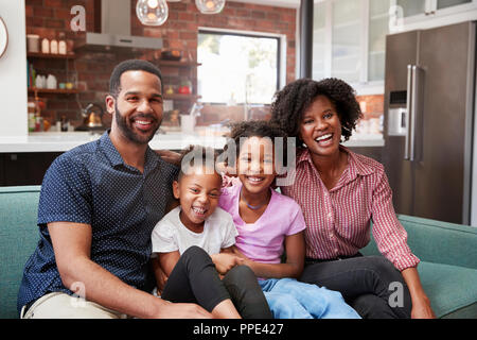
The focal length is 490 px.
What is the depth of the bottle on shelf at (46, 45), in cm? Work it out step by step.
Edges: (45, 38), (45, 53)
Actual size ≈ 17.3 cm
Size in pixels = 53 - 38 = 15 px
Depth = focal length * actual size / size in pixels = 490 * 17.3 / 15 = 565.1 cm
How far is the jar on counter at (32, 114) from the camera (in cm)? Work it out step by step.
Edges: (31, 101), (31, 131)
Actual size ≈ 30.3 cm
Size in pixels = 131 - 101 = 30 px
Depth = focal length * actual size / size in pixels = 490 * 30.3 / 30 = 494.9 cm
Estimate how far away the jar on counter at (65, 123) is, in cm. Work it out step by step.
Edges: (64, 115), (64, 131)
Actual size ≈ 17.9 cm
Size in pixels = 131 - 115 = 16 px
Depth = focal length * actual size / size in pixels = 490 * 17.9 / 16 = 548.2 cm
